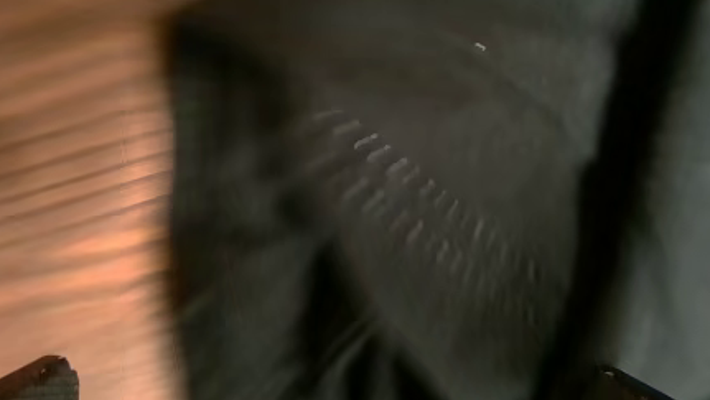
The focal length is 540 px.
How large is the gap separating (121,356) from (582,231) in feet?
0.468

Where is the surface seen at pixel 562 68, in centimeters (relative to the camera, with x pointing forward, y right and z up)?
(14.8, 5.7, 3.6)

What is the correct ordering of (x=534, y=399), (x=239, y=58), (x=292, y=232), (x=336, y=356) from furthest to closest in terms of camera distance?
(x=534, y=399) > (x=336, y=356) > (x=292, y=232) > (x=239, y=58)

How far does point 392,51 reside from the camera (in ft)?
0.435

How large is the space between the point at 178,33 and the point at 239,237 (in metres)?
0.053

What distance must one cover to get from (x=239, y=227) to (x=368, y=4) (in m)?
0.064

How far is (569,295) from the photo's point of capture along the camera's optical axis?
18.1 cm

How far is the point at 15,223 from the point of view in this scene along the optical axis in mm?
121

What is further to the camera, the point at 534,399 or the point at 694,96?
the point at 534,399

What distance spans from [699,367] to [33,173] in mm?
238

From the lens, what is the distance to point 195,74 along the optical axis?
0.121 meters

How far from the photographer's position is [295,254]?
14.6 centimetres

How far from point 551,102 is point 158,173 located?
0.351ft

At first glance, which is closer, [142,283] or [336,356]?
[142,283]

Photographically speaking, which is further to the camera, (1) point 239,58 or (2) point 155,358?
(2) point 155,358

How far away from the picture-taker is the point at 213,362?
0.152m

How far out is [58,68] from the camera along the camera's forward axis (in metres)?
0.112

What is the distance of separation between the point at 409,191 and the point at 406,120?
20 mm

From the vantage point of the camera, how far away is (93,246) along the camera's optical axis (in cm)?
12.9

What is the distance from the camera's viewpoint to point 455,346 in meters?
0.176

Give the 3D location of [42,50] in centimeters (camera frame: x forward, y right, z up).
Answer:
(11.0, -6.6, 3.2)

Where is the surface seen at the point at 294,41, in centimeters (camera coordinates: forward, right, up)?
(12.5, -1.4, 3.7)

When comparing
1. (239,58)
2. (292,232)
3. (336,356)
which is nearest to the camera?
(239,58)
